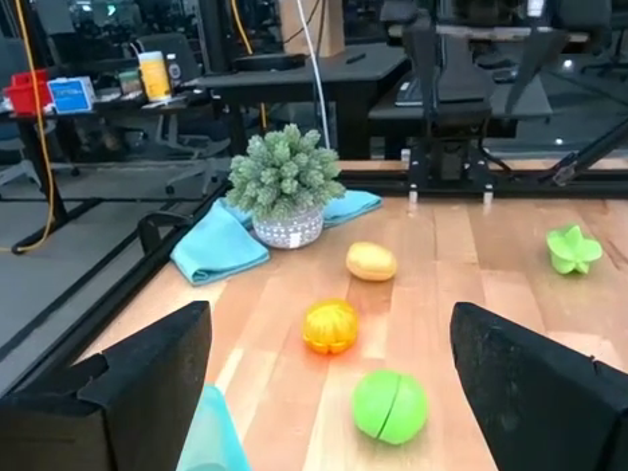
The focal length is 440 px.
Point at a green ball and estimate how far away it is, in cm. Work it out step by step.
Pixel: (391, 405)
Edges: (352, 397), (426, 416)
Apparent size = √((426 − 352)² + (416 − 397)²) = 76 px
True size ≈ 5.1 cm
Depth = focal length × true size / apparent size = 440 × 5.1 / 76 = 29.5 cm
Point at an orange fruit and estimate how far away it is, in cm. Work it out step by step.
Pixel: (329, 326)
Edges: (302, 326), (358, 326)
Apparent size = 358 − 302 = 56 px
True size ≈ 5.0 cm
Depth = focal length × true size / apparent size = 440 × 5.0 / 56 = 39.3 cm
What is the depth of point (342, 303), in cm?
39.1
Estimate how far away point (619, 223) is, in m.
0.543
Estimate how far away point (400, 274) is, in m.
0.490
